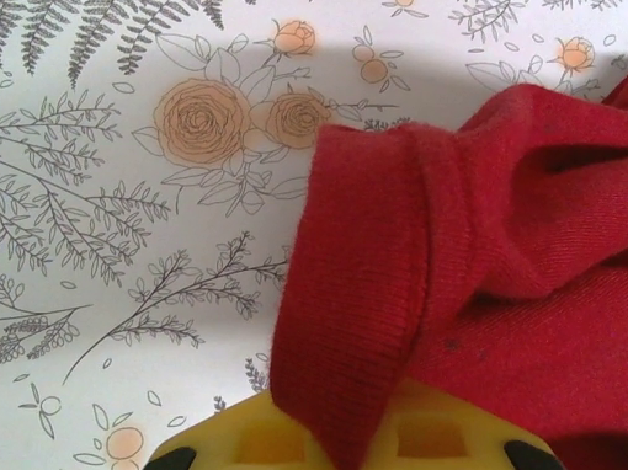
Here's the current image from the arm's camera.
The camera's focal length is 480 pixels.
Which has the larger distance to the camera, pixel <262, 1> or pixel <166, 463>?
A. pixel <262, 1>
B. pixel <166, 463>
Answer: A. pixel <262, 1>
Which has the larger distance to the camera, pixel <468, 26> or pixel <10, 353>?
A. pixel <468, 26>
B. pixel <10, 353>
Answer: A. pixel <468, 26>
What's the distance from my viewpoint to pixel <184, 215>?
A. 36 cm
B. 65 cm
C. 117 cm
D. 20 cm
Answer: D. 20 cm
